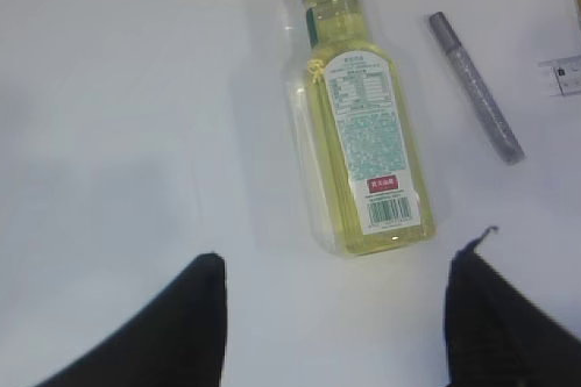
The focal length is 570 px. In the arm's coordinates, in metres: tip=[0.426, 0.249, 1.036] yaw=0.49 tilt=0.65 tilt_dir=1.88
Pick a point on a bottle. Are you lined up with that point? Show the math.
Bottle: pixel (368, 163)
Where the gripper would land if it went straight down: (275, 296)
Error right in the image ≈ 0.051 m
Error up in the image ≈ 0.079 m
Image right, in the arm's axes = (cos(yaw), sin(yaw)) = (cos(0.49), sin(0.49)) = (0.882, 0.471)
Image up, in the arm's axes = (-sin(yaw), cos(yaw)) = (-0.471, 0.882)
Move = error right × image right + error up × image up = 0.051 × (0.882, 0.471) + 0.079 × (-0.471, 0.882) = (0.008, 0.094) m
New position = tip + move = (0.426, 0.249) + (0.008, 0.094) = (0.434, 0.343) m
Distance to move = √(0.008² + 0.094²) = 0.094 m
Lined up (within 0.02 m)? 0.094 ≥ 0.02, so no
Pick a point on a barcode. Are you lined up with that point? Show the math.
Barcode: pixel (391, 209)
Where the gripper would land if it went straight down: (275, 296)
Error right in the image ≈ 0.065 m
Error up in the image ≈ 0.050 m
Image right, in the arm's axes = (cos(yaw), sin(yaw)) = (cos(0.49), sin(0.49)) = (0.882, 0.471)
Image up, in the arm's axes = (-sin(yaw), cos(yaw)) = (-0.471, 0.882)
Move = error right × image right + error up × image up = 0.065 × (0.882, 0.471) + 0.050 × (-0.471, 0.882) = (0.034, 0.075) m
New position = tip + move = (0.426, 0.249) + (0.034, 0.075) = (0.460, 0.324) m
Distance to move = √(0.034² + 0.075²) = 0.082 m
Lined up (within 0.02 m)? 0.082 ≥ 0.02, so no
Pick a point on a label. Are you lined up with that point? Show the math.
Label: pixel (358, 76)
Where the gripper would land if it went straight down: (275, 296)
Error right in the image ≈ 0.046 m
Error up in the image ≈ 0.137 m
Image right, in the arm's axes = (cos(yaw), sin(yaw)) = (cos(0.49), sin(0.49)) = (0.882, 0.471)
Image up, in the arm's axes = (-sin(yaw), cos(yaw)) = (-0.471, 0.882)
Move = error right × image right + error up × image up = 0.046 × (0.882, 0.471) + 0.137 × (-0.471, 0.882) = (-0.024, 0.143) m
New position = tip + move = (0.426, 0.249) + (-0.024, 0.143) = (0.402, 0.392) m
Distance to move = √((-0.024)² + 0.143²) = 0.145 m
Lined up (within 0.02 m)? 0.145 ≥ 0.02, so no
